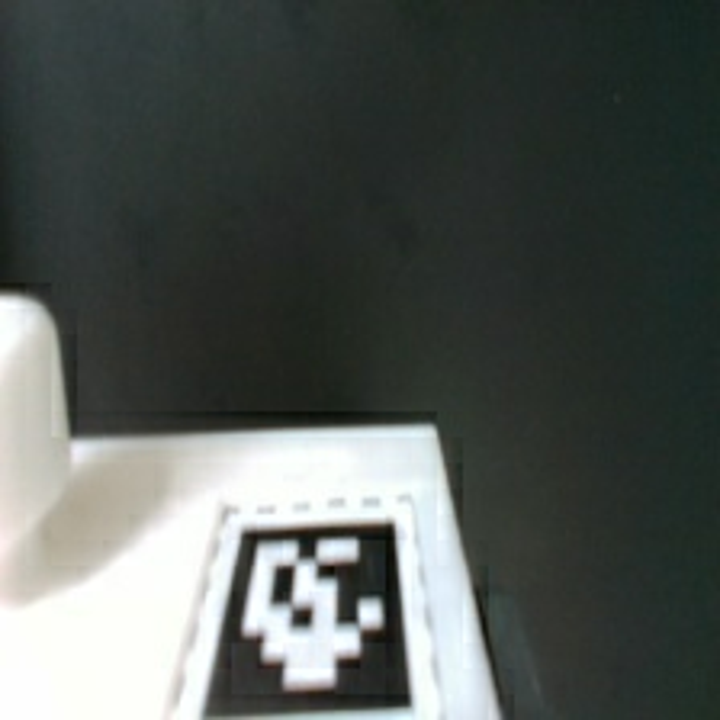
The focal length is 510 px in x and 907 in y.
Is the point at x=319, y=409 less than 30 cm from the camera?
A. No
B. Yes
B

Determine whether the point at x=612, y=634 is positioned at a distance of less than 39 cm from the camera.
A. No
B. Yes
B

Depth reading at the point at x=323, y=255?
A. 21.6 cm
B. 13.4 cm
B

